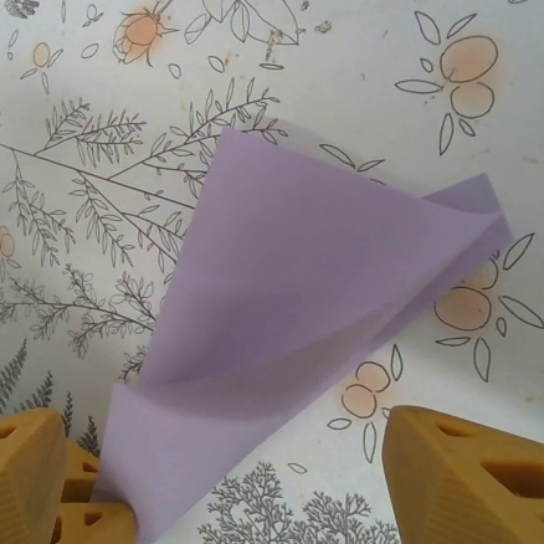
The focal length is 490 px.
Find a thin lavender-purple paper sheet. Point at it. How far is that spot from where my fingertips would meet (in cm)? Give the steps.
Where the fingertips would meet: at (225, 432), depth ≈ 9.4 cm
Thin lavender-purple paper sheet: at (308, 261), depth ≈ 12.8 cm
Ahead = object depth - fingertip depth = 12.8 - 9.4 = 3.4 cm
Right of the fingertips ≈ 2.2 cm
Down from the fingertips ≈ -3.2 cm
Distance = √(ahead² + right² + down²) = √(3.4² + 2.2² + (-3.2)²) = 5.2 cm
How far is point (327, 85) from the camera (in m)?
0.136
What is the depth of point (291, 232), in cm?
13.1
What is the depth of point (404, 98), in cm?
12.6
